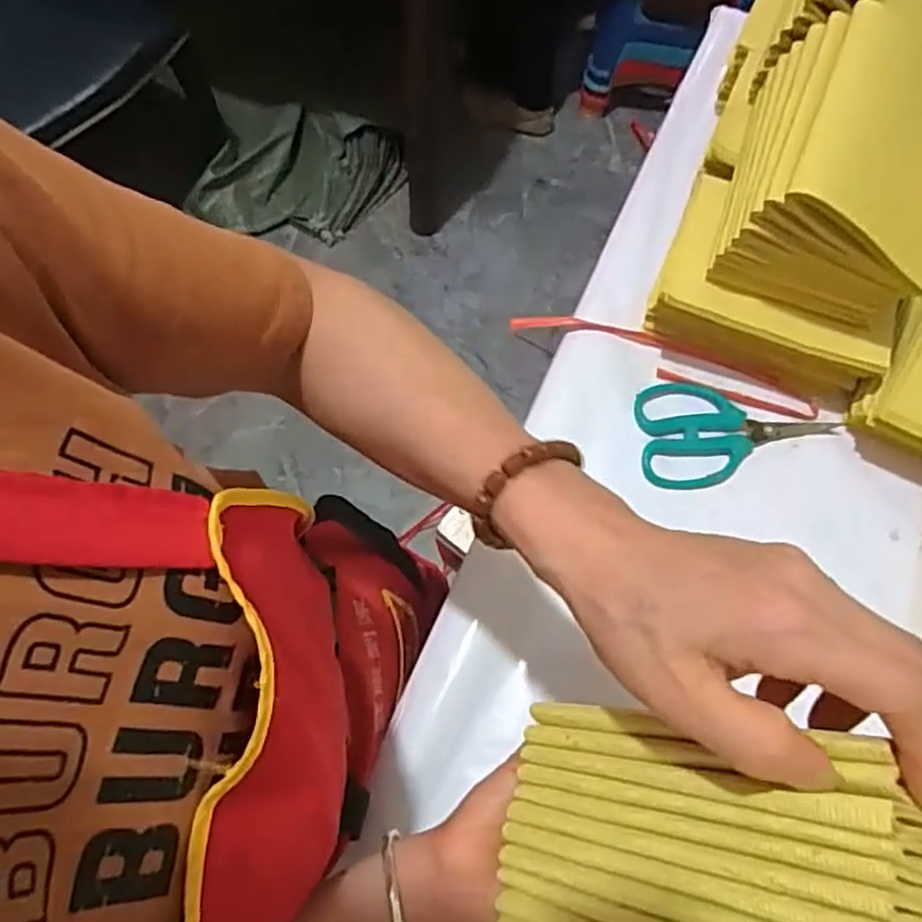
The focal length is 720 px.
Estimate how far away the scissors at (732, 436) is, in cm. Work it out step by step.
Opposite edges: (642, 453), (843, 425)
Actual size across the view: about 15.5 cm
Apparent size = sqrt((843 - 642)^2 + (453 - 425)^2) = 203 px
Depth = focal length * actual size / apparent size = 720 * 15.5 / 203 = 55.0 cm
